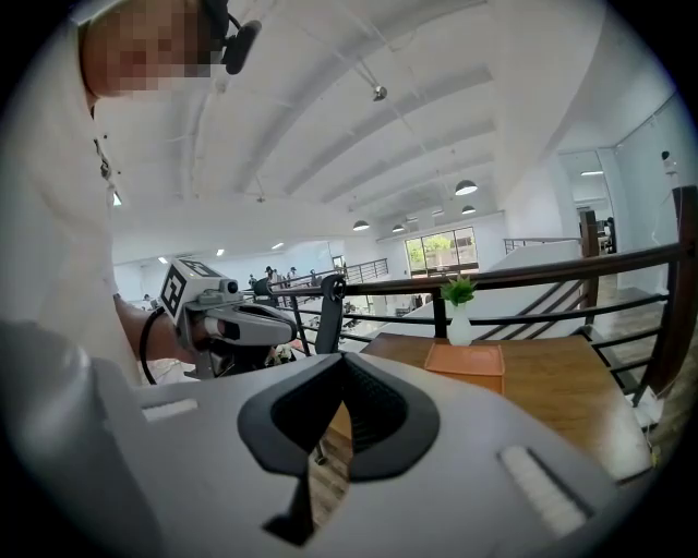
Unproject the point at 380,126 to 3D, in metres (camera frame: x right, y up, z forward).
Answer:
(0.679, 2.903, 2.548)

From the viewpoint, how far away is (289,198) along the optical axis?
192.16 inches

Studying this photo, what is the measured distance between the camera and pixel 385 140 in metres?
2.997

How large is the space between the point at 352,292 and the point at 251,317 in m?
0.952

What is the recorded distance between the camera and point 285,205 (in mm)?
4824

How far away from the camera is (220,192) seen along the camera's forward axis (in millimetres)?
3541

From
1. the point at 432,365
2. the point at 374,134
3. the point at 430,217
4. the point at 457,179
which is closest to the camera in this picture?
the point at 432,365

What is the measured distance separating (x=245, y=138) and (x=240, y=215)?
2342 mm

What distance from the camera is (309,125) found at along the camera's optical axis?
2.415 m

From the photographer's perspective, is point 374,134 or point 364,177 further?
point 364,177

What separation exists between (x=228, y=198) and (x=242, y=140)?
2.001 meters

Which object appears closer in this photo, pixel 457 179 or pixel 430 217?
pixel 457 179

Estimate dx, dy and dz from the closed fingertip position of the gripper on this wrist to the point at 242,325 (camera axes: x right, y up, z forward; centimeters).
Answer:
(-11.0, -0.3, 6.0)

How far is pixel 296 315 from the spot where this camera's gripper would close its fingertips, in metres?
1.803

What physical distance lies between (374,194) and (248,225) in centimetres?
417.3

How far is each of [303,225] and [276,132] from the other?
312.6cm

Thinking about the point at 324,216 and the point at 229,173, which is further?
the point at 324,216

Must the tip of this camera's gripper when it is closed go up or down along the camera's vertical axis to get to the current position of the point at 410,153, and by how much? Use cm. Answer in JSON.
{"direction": "up", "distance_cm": 314.3}

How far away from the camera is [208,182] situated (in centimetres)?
294.0

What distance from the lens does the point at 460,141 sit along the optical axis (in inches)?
110.93

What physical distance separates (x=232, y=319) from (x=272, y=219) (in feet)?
17.410

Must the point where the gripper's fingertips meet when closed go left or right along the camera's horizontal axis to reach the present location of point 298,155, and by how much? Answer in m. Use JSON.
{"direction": "left", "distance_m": 1.050}

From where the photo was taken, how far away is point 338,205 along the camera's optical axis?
5.728m

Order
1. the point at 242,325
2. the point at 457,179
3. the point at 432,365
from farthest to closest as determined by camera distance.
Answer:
1. the point at 457,179
2. the point at 432,365
3. the point at 242,325

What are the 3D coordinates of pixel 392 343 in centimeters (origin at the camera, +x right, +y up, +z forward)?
(24.2, -35.3, 80.5)

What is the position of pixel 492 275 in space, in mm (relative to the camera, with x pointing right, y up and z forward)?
(656, 2, 596)

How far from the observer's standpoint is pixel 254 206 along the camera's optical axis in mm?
4289
